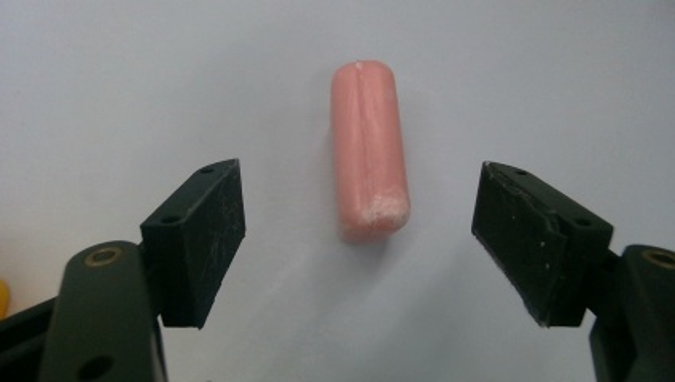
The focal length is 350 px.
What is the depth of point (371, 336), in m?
0.173
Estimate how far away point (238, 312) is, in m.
0.175
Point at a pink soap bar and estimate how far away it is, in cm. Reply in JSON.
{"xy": [373, 201], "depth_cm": 13.6}
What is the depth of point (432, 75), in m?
0.214
